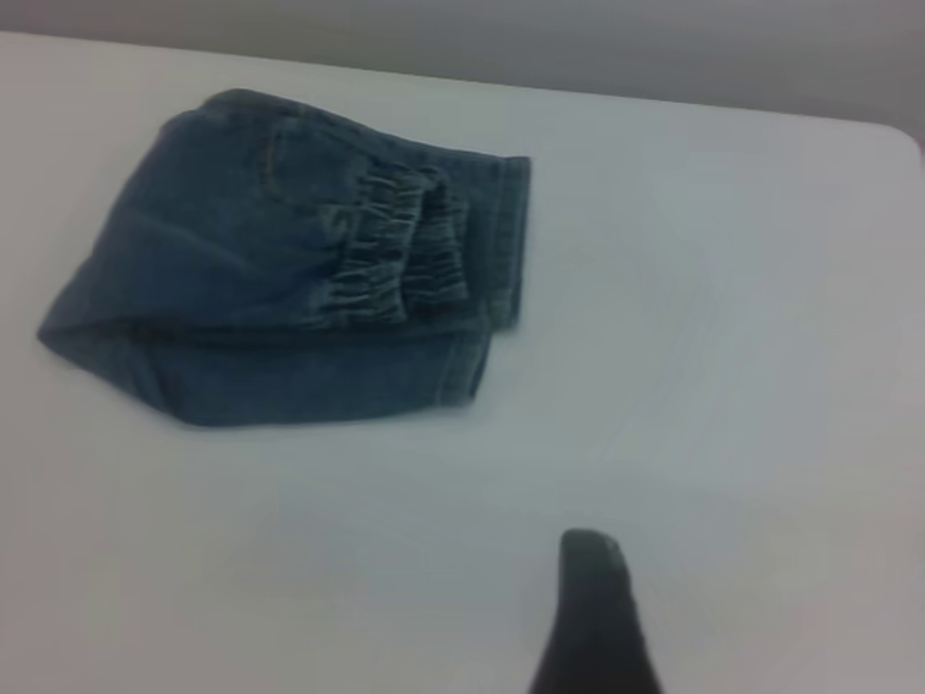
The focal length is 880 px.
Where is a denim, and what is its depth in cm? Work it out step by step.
Position in the image: (297, 263)
Endpoints: (104, 228), (507, 327)
Size in pixels = √((507 − 104)² + (327 − 228)²) = 415 px
Physical size ≈ 26.7 cm
Distance from the camera = focal length × physical size ÷ size in pixels = 880 × 26.7 ÷ 415 = 56.6 cm
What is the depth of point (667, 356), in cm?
56.5
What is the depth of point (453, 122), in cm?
71.8
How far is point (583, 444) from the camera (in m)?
0.522
